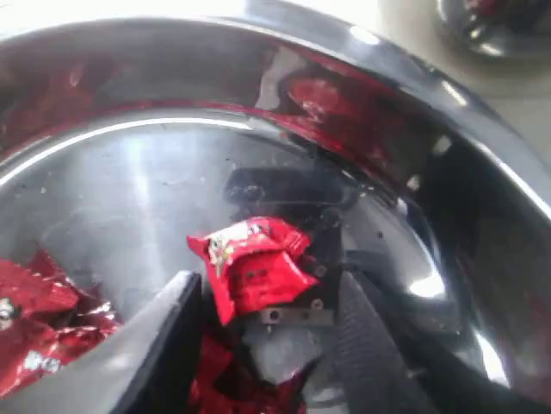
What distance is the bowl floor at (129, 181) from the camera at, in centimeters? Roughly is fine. 13cm.
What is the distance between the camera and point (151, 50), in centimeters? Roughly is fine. 11cm.
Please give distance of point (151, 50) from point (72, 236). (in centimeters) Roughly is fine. 6cm.
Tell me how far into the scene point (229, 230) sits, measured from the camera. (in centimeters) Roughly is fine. 12cm.
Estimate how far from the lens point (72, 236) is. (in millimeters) 131mm.
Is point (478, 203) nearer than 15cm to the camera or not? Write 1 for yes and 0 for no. 1
